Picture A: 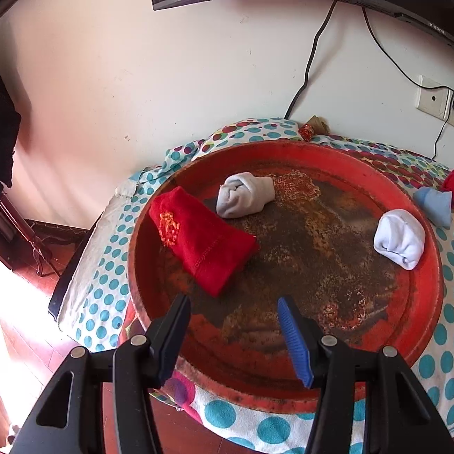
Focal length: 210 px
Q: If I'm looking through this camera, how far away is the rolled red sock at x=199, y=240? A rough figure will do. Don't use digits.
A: seventeen centimetres
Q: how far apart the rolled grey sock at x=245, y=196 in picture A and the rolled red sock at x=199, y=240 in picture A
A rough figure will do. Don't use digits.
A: eight centimetres
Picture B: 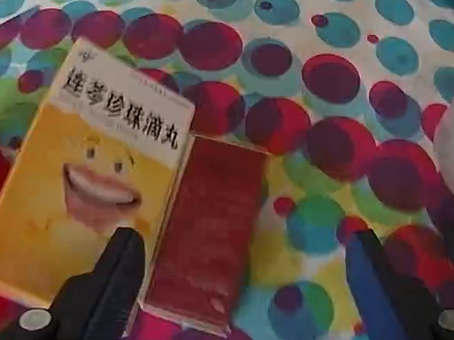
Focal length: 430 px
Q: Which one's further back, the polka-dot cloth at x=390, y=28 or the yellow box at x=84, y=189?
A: the polka-dot cloth
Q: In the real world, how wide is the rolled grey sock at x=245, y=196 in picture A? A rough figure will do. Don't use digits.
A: five centimetres
